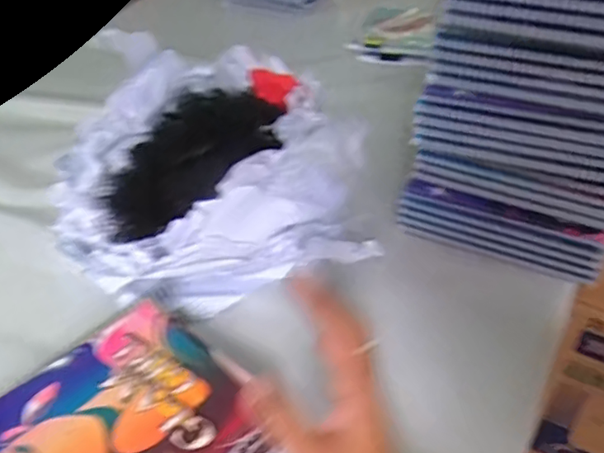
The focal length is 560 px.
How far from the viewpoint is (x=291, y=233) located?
0.489 meters

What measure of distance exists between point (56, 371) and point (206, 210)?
0.167 metres

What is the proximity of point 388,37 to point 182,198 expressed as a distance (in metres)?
0.581

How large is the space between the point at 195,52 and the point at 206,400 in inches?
39.20

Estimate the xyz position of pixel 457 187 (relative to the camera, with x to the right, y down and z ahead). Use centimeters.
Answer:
(15.5, -3.9, 55.2)

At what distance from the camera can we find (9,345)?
20.15 inches

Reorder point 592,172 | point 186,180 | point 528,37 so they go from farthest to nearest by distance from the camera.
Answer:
point 186,180
point 592,172
point 528,37

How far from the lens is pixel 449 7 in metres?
0.441

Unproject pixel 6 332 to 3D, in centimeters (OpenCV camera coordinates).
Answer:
(-27.5, 9.9, 52.0)

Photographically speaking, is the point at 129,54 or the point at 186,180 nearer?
the point at 186,180

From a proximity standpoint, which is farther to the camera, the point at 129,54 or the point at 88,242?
the point at 129,54

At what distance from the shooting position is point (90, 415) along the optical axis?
37.1cm

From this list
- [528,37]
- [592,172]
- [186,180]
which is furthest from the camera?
[186,180]

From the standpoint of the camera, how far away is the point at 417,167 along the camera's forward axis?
566mm

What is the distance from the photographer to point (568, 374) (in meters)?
0.625

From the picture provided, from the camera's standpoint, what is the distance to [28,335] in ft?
1.689

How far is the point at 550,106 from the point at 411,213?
6.98 inches

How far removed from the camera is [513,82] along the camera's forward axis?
0.458 metres

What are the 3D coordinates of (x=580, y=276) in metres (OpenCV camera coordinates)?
(0.261, 0.047, 0.519)

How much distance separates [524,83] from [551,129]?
4.5cm

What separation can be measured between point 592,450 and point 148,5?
3.633ft

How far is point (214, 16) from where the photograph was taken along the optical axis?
116.8 cm

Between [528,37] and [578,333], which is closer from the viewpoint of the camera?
[528,37]
